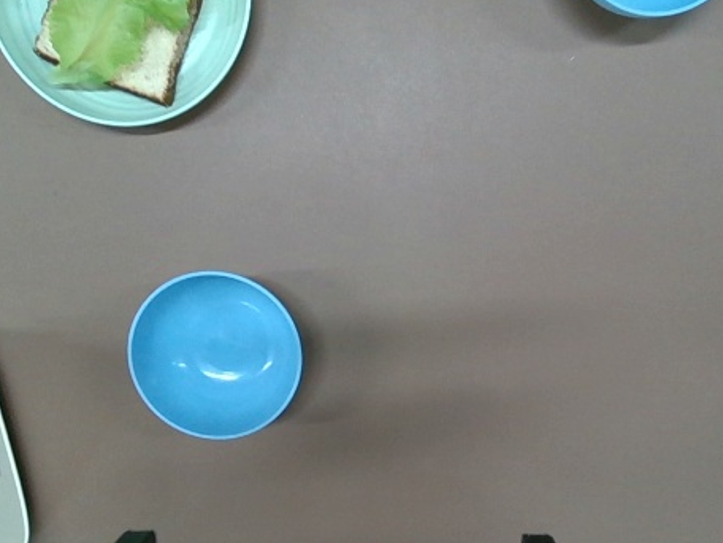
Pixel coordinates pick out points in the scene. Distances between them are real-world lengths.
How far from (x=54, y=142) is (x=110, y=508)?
32.3 cm

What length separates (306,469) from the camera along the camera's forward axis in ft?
1.769

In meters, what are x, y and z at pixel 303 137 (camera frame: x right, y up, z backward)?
(-0.046, 0.107, -0.504)

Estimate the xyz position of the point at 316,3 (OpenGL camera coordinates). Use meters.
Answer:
(-0.035, 0.206, -0.491)

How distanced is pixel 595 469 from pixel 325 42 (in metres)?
0.429

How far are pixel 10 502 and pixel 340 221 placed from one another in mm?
372

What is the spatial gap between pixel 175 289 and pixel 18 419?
0.209 metres

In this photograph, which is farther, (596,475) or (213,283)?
(596,475)

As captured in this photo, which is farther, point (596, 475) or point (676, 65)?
point (596, 475)

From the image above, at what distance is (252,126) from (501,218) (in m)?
0.215

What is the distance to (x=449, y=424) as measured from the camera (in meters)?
0.530

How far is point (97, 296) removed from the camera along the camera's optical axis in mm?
525

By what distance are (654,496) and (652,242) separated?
0.230 meters

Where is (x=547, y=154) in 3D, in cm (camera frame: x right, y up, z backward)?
(15.1, 9.4, -50.0)

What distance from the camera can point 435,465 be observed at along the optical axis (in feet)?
1.756

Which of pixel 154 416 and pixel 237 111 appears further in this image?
pixel 154 416

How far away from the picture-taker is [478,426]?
0.530 m

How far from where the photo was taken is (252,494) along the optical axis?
1.784 ft

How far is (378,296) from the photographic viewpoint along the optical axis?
518mm

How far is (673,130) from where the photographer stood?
49.4 centimetres

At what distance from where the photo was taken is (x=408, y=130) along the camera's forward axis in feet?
1.642
